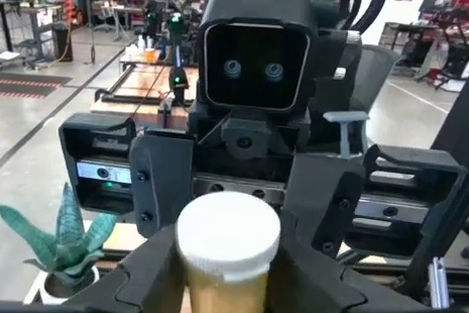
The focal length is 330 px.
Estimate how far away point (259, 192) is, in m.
0.15
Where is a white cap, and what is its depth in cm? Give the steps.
Location: (228, 225)
Edge pixels: (177, 236), (278, 236)
Size in the image = 278 − 177 = 101 px
True size ≈ 2.8 cm
Depth = focal length × true size / size in the image = 330 × 2.8 / 101 = 9.1 cm
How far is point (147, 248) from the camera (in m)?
0.09
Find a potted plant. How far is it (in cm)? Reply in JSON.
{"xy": [67, 250], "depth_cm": 48.7}
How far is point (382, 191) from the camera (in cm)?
16.4
